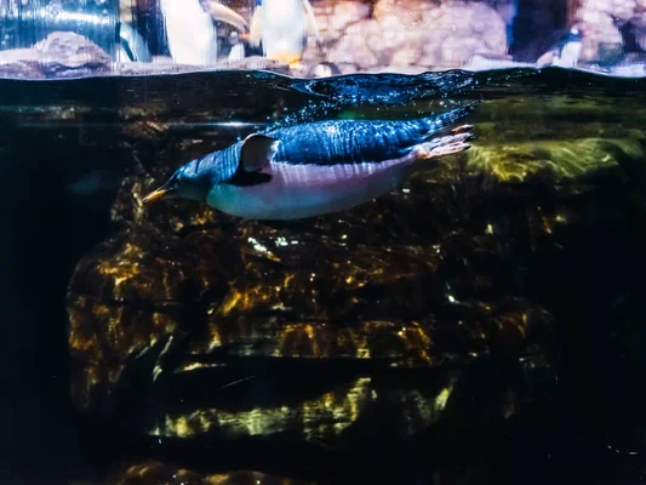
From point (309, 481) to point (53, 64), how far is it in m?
5.77

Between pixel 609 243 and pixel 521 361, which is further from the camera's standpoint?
pixel 609 243

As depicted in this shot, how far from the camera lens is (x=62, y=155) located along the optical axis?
10.0m

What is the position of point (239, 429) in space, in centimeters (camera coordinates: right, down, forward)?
(-100, 223, 679)

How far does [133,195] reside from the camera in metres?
8.41

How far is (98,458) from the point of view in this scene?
8.33 metres

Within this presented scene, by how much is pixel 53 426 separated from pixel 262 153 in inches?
330

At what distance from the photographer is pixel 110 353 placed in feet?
22.7

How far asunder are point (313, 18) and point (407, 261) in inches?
124

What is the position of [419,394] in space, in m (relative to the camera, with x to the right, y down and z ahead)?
(1.15, 1.80, 6.68)

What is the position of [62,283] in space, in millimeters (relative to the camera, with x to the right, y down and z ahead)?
(-4467, 696, 9828)

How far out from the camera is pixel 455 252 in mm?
7365

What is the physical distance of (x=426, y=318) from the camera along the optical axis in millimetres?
6824

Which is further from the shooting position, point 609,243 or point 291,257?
point 609,243

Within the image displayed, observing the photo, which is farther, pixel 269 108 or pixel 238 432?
pixel 269 108

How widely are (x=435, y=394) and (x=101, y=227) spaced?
6.20 m

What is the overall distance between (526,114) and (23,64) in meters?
7.89

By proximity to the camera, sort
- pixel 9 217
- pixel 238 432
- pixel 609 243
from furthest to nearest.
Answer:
pixel 9 217
pixel 609 243
pixel 238 432

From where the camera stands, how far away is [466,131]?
2.66m

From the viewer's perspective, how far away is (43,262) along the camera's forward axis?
9.95 metres

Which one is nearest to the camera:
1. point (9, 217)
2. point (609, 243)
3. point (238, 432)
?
point (238, 432)

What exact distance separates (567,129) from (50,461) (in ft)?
35.1

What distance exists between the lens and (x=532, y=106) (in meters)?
9.42
